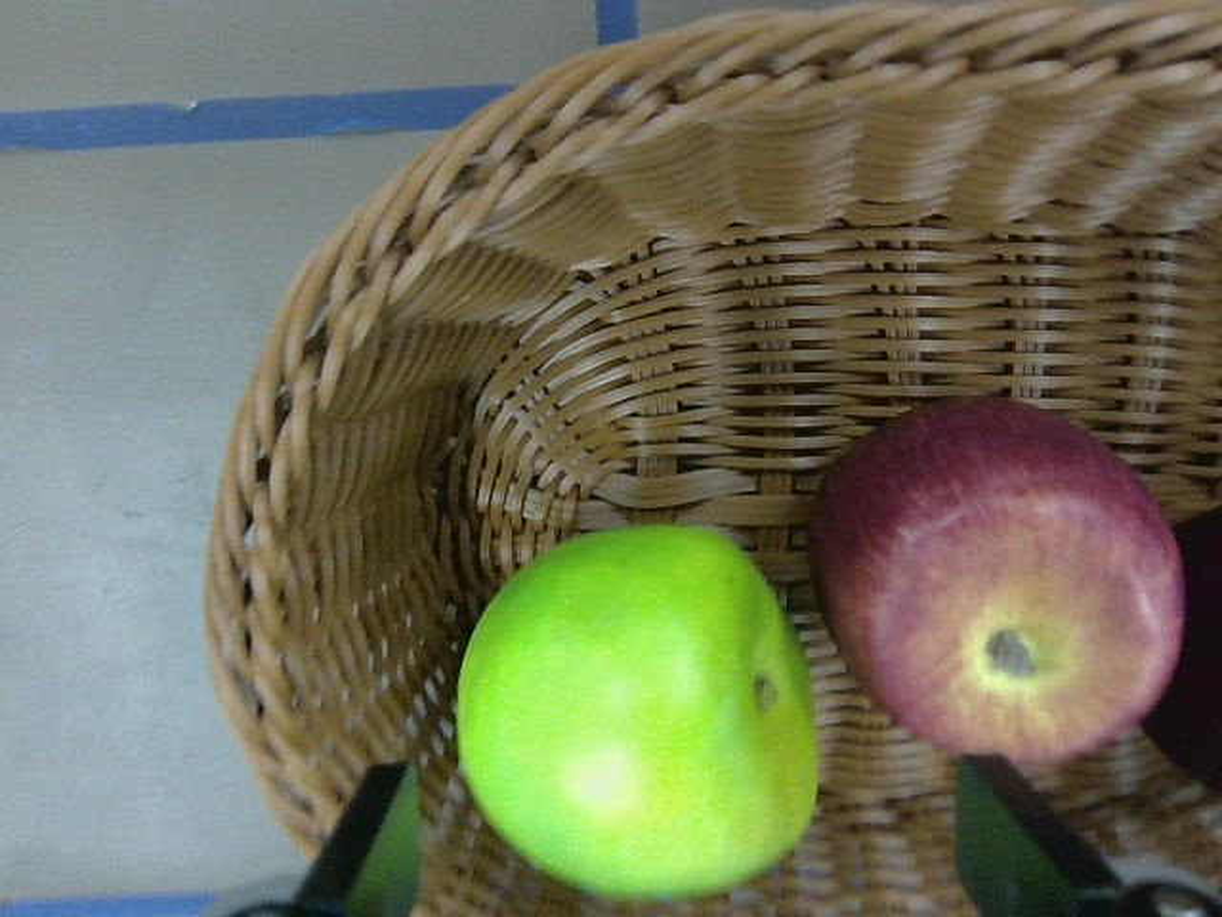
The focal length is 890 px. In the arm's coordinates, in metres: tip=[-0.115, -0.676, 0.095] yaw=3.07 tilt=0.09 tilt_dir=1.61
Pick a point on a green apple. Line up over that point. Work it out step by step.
Green apple: at (684, 740)
Where the gripper would land: (672, 725)
Gap right in the image: about 0.002 m
Gap up in the image: about -0.004 m
Image right, in the arm's axes = (cos(yaw), sin(yaw)) = (cos(3.07), sin(3.07)) = (-0.997, 0.072)
Image up, in the arm's axes = (-sin(yaw), cos(yaw)) = (-0.072, -0.997)
Move = gap right * image right + gap up * image up = 0.002 * (-0.997, 0.072) + (-0.004) * (-0.072, -0.997) = (-0.002, 0.004) m
Goal = tip + move = (-0.115, -0.676) + (-0.002, 0.004) = (-0.117, -0.672) m
Length of the move = sqrt((-0.002)^2 + 0.004^2) = 0.004 m
Lined up before moving (within 0.02 m)? 0.004 < 0.02, so yes
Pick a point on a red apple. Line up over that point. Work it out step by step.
Red apple: at (995, 558)
Where the gripper would land: (672, 725)
Gap right in the image: about 0.062 m
Gap up in the image: about 0.035 m
Image right, in the arm's axes = (cos(yaw), sin(yaw)) = (cos(3.07), sin(3.07)) = (-0.997, 0.072)
Image up, in the arm's axes = (-sin(yaw), cos(yaw)) = (-0.072, -0.997)
Move = gap right * image right + gap up * image up = 0.062 * (-0.997, 0.072) + 0.035 * (-0.072, -0.997) = (-0.064, -0.030) m
Goal = tip + move = (-0.115, -0.676) + (-0.064, -0.030) = (-0.179, -0.706) m
Length of the move = sqrt((-0.064)^2 + (-0.030)^2) = 0.071 m
Lined up before moving (within 0.02 m)? 0.071 >= 0.02, so no
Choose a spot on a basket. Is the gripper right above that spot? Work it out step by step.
Basket: at (736, 237)
Where the gripper would land: (672, 725)
Gap right in the image: about 0.020 m
Gap up in the image: about 0.098 m
Image right, in the arm's axes = (cos(yaw), sin(yaw)) = (cos(3.07), sin(3.07)) = (-0.997, 0.072)
Image up, in the arm's axes = (-sin(yaw), cos(yaw)) = (-0.072, -0.997)
Move = gap right * image right + gap up * image up = 0.020 * (-0.997, 0.072) + 0.098 * (-0.072, -0.997) = (-0.027, -0.096) m
Goal = tip + move = (-0.115, -0.676) + (-0.027, -0.096) = (-0.142, -0.772) m
Length of the move = sqrt((-0.027)^2 + (-0.096)^2) = 0.100 m
Lined up (within 0.02 m)? 0.100 >= 0.02, so no
